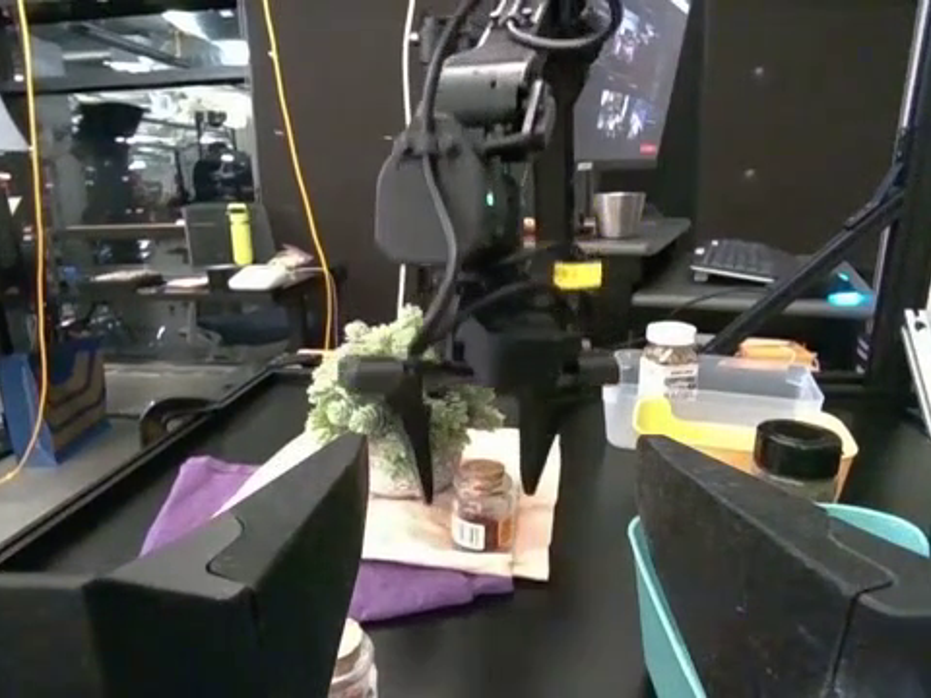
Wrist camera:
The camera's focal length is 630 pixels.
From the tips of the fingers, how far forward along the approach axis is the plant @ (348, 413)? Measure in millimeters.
about 308 millimeters

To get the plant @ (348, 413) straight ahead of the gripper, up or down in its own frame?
down

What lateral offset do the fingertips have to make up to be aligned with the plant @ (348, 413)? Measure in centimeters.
6.8 centimeters left

